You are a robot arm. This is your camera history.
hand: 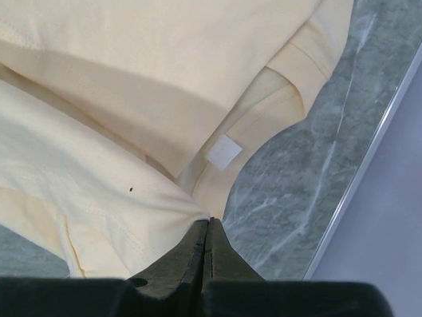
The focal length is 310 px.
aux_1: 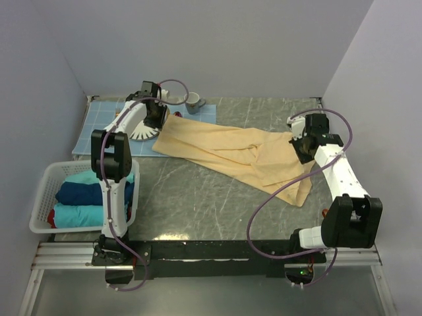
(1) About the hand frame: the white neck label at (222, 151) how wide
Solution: approx. 24 mm
